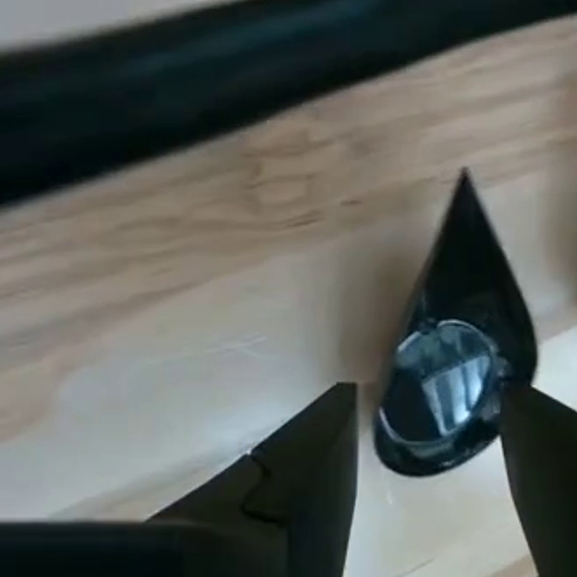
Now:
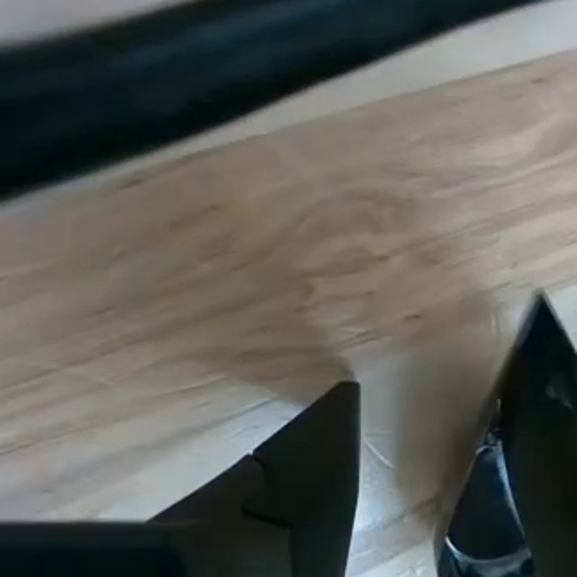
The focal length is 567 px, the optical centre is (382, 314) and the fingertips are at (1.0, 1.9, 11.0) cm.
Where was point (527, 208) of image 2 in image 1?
[449, 108]
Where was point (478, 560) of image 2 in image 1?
[411, 441]
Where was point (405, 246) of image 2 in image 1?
[342, 135]
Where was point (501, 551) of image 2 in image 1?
[431, 435]
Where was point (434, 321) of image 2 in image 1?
[370, 207]
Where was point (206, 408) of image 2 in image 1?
[164, 275]
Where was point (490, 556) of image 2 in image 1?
[422, 439]
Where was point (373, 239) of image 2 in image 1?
[314, 127]
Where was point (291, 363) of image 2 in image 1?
[241, 237]
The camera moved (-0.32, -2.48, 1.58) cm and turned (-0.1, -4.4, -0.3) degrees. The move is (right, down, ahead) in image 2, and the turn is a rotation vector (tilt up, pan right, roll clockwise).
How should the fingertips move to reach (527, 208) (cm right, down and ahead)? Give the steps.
Same point in image 1: (449, 108)
Lens distortion: small
With the camera's turn undone = (449, 108) rotated by (0.1, 4.4, 0.3) degrees = (495, 105)
Disparity in y = 105 - 208 = -103 px
Pixels from centre = 105 - 314 = -209 px
Depth = (focal length * move down - pixels from centre * move ahead) / disparity = (567 * (-2.48) - (-209) * 1.58) / (-103) = (-1406.16 - (-330.22)) / (-103) = -1075.94 / (-103) = 10.4 cm
Right of the camera = (x - centre x) * depth / focal length = (527 - 382) * 10.4 / 567 = 2.7 cm
Down from the camera = (y - centre y) * depth / focal length = (208 - 314) * 10.4 / 567 = -1.9 cm
From the fingertips = (right, down, depth) - fingertips = (2.7, -1.9, 10.4) - (1.0, 1.9, 11.0) = (1.7, -3.8, -0.6) cm
Between the fingers? no
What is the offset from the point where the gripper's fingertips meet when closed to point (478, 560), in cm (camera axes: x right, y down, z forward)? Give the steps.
Same point in image 1: (411, 441)
Lens distortion: small
With the camera's turn undone = (411, 441) rotated by (0.1, 4.4, 0.3) degrees = (454, 441)
Disparity in y = 441 - 560 = -119 px
Pixels from centre = 441 - 314 = 127 px
Depth = (focal length * move down - pixels from centre * move ahead) / disparity = (567 * (-2.48) - 127 * 1.58) / (-119) = (-1406.16 - 200.66) / (-119) = -1606.82 / (-119) = 13.5 cm
Right of the camera = (x - centre x) * depth / focal length = (478 - 382) * 13.5 / 567 = 2.3 cm
Down from the camera = (y - centre y) * depth / focal length = (560 - 314) * 13.5 / 567 = 5.9 cm
From the fingertips = (right, down, depth) - fingertips = (2.3, 5.9, 13.5) - (1.0, 1.9, 11.0) = (1.3, 4.0, 2.5) cm
Between the fingers? no
